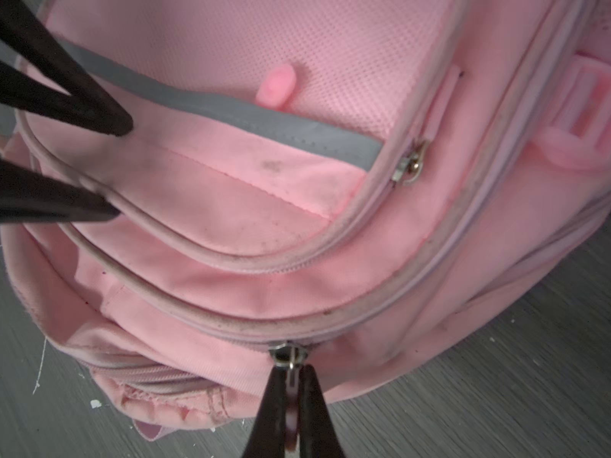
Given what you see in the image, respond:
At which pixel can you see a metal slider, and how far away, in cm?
[410, 162], 7.5 cm

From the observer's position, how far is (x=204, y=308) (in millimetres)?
89

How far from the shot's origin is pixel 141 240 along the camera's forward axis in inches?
4.04

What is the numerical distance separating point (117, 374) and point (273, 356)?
9.5 centimetres

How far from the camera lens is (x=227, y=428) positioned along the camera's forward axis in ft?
0.58

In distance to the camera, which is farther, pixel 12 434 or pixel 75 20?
pixel 12 434

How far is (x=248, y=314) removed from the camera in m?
0.08

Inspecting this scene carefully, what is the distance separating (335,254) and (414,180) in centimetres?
3.1

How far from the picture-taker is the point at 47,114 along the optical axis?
4.16 inches

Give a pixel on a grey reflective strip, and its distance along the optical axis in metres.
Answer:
(220,115), 0.093 metres

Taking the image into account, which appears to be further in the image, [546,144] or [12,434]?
[12,434]

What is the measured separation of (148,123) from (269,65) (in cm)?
6.1

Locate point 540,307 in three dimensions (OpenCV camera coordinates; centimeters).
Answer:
(12.5, 3.9, 14.3)

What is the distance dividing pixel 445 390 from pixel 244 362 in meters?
0.12

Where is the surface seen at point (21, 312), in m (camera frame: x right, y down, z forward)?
(-0.269, 0.074, 0.229)

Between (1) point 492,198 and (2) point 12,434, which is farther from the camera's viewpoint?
(2) point 12,434

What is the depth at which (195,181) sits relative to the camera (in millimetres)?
95

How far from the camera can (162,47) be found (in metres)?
0.11

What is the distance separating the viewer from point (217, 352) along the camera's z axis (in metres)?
0.10
